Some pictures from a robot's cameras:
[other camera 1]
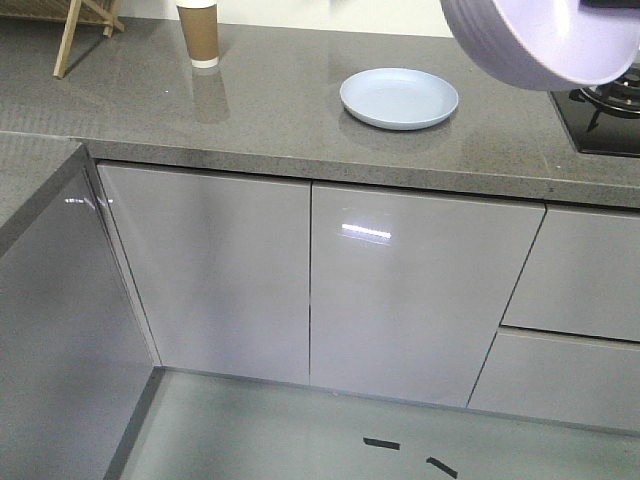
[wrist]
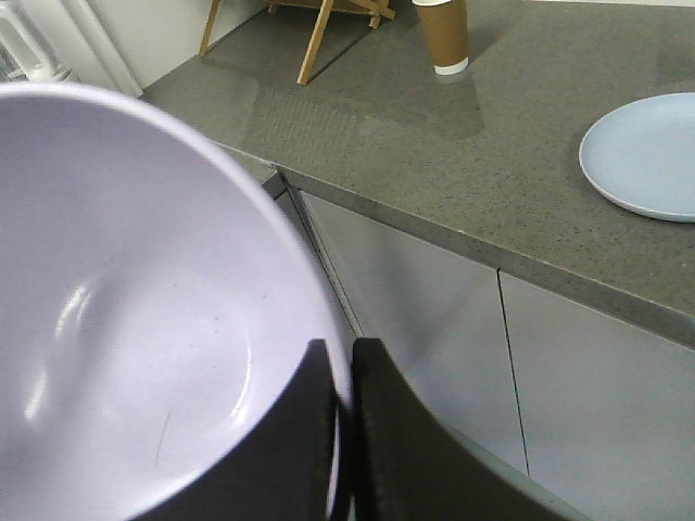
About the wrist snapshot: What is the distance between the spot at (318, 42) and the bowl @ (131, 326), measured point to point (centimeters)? Approximately 98.9 centimeters.
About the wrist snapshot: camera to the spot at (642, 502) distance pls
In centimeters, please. It's about 84.2 centimeters away.
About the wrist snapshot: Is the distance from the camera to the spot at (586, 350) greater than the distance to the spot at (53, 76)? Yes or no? no
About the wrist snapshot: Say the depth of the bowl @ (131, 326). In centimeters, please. 17.1 centimeters or so.
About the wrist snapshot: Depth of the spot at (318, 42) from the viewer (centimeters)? 106.5 centimeters from the camera.
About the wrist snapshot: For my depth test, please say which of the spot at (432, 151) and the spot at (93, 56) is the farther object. The spot at (93, 56).
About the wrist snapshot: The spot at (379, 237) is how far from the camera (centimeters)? 84.0 centimeters or so.
